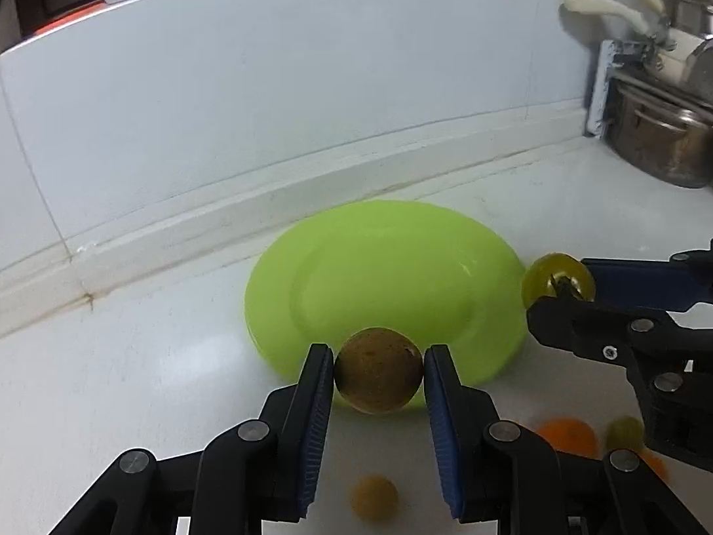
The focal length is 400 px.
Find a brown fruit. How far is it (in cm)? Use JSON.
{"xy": [377, 363], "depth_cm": 11.1}
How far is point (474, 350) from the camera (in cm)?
25.7
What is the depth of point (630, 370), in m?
0.09
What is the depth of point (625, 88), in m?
0.46
